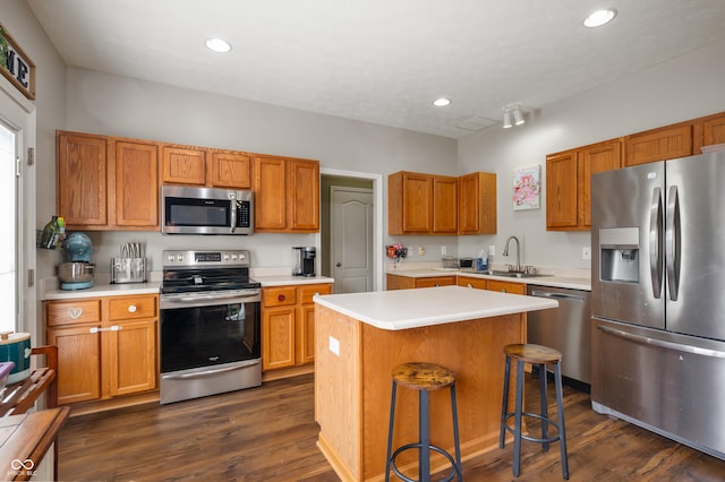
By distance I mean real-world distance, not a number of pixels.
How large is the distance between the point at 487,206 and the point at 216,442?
380cm

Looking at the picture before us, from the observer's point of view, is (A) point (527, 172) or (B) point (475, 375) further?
(A) point (527, 172)

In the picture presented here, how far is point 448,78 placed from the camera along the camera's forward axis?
3205mm

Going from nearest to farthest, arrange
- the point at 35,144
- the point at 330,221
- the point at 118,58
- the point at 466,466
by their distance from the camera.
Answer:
1. the point at 466,466
2. the point at 35,144
3. the point at 118,58
4. the point at 330,221

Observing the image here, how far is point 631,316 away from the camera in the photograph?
2381 mm

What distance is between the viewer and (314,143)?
13.3ft

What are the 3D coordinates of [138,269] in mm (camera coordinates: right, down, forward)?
(-1999, 258, 3111)

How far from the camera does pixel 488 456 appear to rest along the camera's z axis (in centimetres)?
205

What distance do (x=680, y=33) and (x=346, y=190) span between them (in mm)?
3724

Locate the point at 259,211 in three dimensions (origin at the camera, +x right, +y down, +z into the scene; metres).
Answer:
(-1.01, -0.30, 3.44)

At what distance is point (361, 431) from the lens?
1747 mm

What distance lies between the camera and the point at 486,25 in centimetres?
242

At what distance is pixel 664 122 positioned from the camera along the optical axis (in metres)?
2.95

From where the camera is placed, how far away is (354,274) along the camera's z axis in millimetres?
5129

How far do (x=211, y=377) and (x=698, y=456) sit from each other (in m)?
3.33

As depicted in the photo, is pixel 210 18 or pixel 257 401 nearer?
pixel 210 18

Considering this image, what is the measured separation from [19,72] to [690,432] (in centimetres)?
452

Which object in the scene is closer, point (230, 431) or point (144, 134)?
point (230, 431)

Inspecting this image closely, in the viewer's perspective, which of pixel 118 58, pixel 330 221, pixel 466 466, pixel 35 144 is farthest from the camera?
pixel 330 221

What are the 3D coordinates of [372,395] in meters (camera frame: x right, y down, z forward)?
(0.05, 0.79, 1.78)

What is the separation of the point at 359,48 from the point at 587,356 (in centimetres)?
311

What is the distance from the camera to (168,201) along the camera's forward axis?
119 inches

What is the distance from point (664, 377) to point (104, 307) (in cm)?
384
